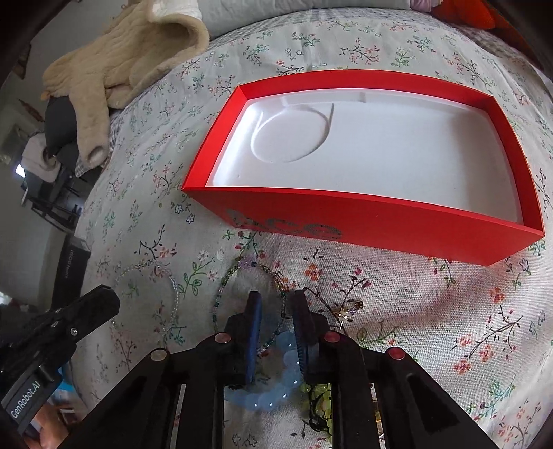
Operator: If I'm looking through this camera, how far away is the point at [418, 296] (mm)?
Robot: 94 mm
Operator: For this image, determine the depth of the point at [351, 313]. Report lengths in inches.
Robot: 4 in
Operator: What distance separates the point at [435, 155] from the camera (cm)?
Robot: 8 cm
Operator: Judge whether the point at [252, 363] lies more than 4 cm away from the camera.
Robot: yes
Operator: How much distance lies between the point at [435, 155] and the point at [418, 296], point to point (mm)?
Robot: 75 mm
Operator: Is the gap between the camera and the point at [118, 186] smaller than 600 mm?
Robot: yes
